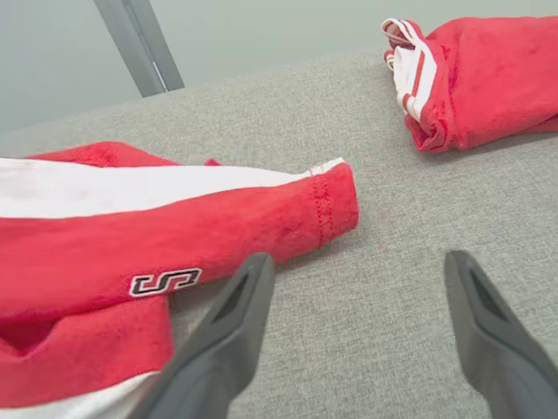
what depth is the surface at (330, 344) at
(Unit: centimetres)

approx. 17.0 cm

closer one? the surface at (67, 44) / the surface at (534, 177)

the surface at (534, 177)

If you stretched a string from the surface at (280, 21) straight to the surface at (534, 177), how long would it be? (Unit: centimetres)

approx. 52.6 cm

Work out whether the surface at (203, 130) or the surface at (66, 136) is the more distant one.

the surface at (66, 136)

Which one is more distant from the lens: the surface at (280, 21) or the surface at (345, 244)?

the surface at (280, 21)

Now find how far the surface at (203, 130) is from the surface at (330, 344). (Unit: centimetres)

approx. 20.3 cm

